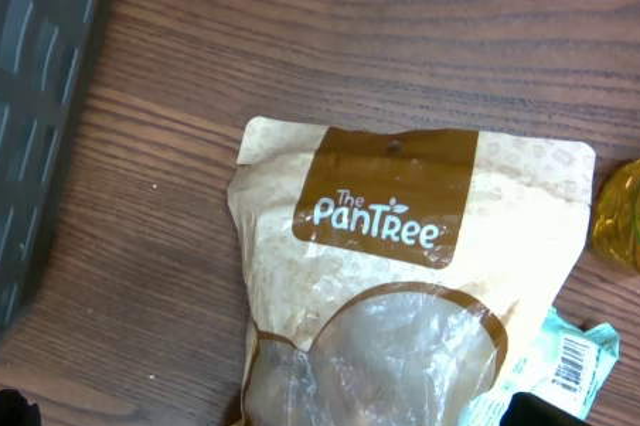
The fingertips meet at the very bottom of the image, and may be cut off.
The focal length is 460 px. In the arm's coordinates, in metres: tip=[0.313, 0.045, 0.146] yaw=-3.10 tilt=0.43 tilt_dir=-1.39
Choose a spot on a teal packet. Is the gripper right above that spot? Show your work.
Teal packet: at (561, 370)
Going straight down, the gripper lands at: (268, 324)
Error right in the image ≈ 0.138 m
Error up in the image ≈ -0.024 m
Image right, in the arm's axes = (cos(yaw), sin(yaw)) = (cos(-3.10), sin(-3.10)) = (-0.999, -0.042)
Image up, in the arm's axes = (-sin(yaw), cos(yaw)) = (0.042, -0.999)
Move = error right * image right + error up * image up = 0.138 * (-0.999, -0.042) + (-0.024) * (0.042, -0.999) = (-0.139, 0.018) m
Goal = tip + move = (0.313, 0.045) + (-0.139, 0.018) = (0.174, 0.063) m
Length of the move = sqrt((-0.139)^2 + 0.018^2) = 0.140 m
Lined up (within 0.02 m)? 0.140 >= 0.02, so no
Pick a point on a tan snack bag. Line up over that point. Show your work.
Tan snack bag: at (411, 231)
Going straight down, the gripper lands at: (268, 324)
Error right in the image ≈ 0.061 m
Error up in the image ≈ 0.042 m
Image right, in the arm's axes = (cos(yaw), sin(yaw)) = (cos(-3.10), sin(-3.10)) = (-0.999, -0.042)
Image up, in the arm's axes = (-sin(yaw), cos(yaw)) = (0.042, -0.999)
Move = error right * image right + error up * image up = 0.061 * (-0.999, -0.042) + 0.042 * (0.042, -0.999) = (-0.059, -0.045) m
Goal = tip + move = (0.313, 0.045) + (-0.059, -0.045) = (0.254, 0.000) m
Length of the move = sqrt((-0.059)^2 + (-0.045)^2) = 0.074 m
Lined up already (within 0.02 m)? 0.074 >= 0.02, so no
